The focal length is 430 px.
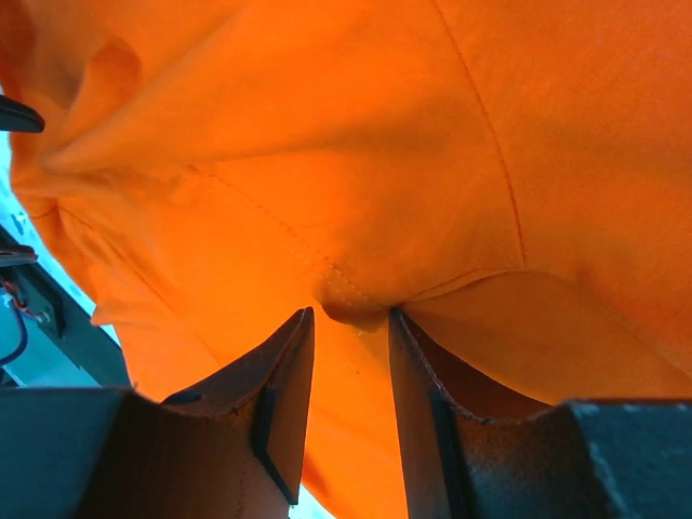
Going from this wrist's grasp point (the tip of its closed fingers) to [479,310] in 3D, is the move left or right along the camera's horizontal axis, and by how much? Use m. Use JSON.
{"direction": "right", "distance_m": 0.038}

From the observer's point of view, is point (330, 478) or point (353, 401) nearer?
point (353, 401)

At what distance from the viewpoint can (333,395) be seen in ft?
0.66

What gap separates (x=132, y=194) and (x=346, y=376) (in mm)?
133

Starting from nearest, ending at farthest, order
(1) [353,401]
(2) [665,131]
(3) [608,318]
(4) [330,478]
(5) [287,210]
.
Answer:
1. (2) [665,131]
2. (3) [608,318]
3. (5) [287,210]
4. (1) [353,401]
5. (4) [330,478]

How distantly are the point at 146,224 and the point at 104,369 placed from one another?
0.26 m

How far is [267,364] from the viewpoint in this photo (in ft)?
0.30

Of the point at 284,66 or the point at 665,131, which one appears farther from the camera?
the point at 284,66

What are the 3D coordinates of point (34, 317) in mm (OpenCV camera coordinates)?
(-320, 51, 420)

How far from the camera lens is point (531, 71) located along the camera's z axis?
0.274 ft

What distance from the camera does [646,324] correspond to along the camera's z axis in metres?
0.10

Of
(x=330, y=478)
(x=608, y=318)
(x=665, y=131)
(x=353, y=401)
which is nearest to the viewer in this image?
(x=665, y=131)

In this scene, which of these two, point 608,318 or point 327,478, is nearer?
point 608,318

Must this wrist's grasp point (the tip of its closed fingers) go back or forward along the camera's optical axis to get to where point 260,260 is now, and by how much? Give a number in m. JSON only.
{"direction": "forward", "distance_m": 0.025}

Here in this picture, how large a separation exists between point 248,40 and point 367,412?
154mm

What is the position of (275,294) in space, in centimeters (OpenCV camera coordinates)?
(-3.4, 1.2, 18.2)

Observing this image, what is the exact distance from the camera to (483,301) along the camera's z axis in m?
0.12

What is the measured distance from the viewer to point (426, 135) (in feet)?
0.34

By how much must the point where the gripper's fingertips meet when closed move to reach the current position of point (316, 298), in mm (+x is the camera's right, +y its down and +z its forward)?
(-13, -5, 14)

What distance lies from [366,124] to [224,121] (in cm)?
4.4

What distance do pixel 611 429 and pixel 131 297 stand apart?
0.29 m

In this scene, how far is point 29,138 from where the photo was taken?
0.22 m

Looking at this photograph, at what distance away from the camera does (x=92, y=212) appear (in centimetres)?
23.8

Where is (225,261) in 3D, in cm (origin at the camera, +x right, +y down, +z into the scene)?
(-5.8, -0.2, 19.0)

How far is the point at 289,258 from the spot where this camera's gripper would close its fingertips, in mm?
33

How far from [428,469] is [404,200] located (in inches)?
2.76

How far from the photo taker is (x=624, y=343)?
0.348 ft
